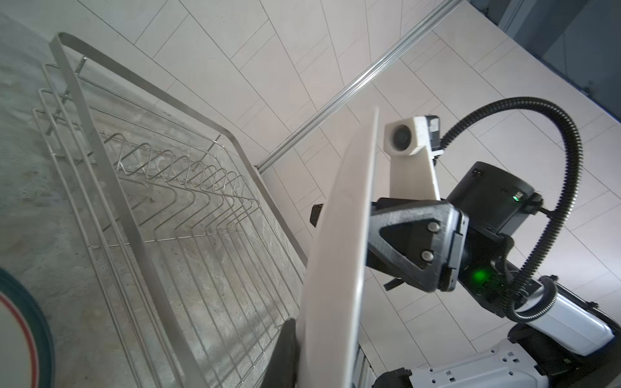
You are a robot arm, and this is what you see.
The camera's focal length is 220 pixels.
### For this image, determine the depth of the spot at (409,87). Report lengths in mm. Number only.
795

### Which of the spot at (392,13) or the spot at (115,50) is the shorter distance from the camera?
spot at (115,50)

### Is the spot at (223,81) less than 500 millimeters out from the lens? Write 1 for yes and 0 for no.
0

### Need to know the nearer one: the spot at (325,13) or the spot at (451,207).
spot at (451,207)

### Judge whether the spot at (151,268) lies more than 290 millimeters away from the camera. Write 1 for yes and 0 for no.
0

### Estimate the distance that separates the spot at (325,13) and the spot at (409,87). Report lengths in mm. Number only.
403

